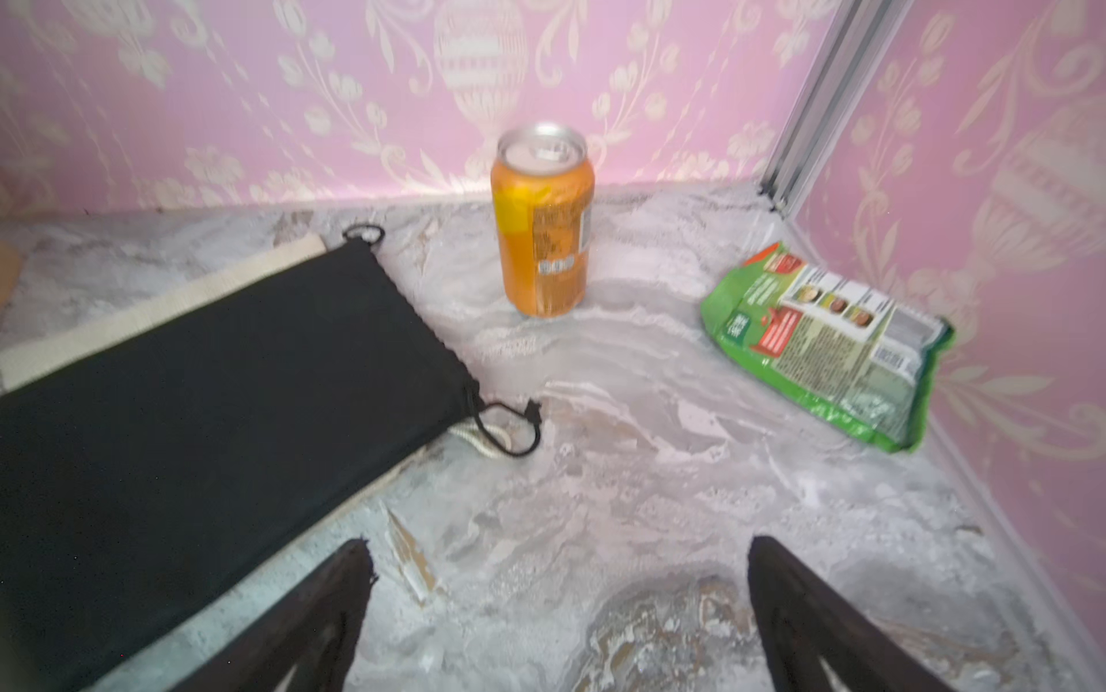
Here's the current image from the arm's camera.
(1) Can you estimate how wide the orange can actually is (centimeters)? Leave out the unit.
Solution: 5.9
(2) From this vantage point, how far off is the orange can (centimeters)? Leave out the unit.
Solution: 23.0
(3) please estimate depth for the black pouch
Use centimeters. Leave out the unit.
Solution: 24.3
